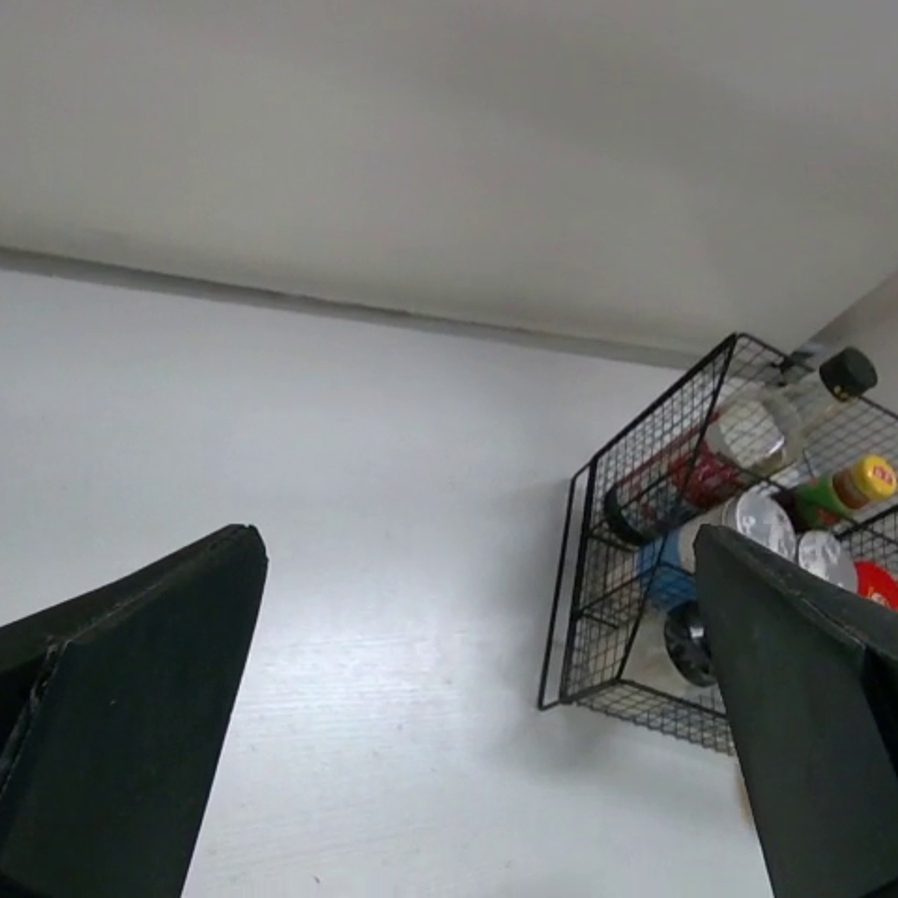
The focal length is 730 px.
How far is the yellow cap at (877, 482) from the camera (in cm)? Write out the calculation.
Actual size ~ 3.3 cm
Edge pixels: (864, 456), (885, 498)
Size in the image = sqrt((885 - 864)**2 + (498 - 456)**2) = 47 px
Distance = focal length * actual size / size in the image = 730 * 3.3 / 47 = 51.3 cm
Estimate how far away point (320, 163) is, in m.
0.542
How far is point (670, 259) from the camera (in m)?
0.716
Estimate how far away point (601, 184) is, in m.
0.611
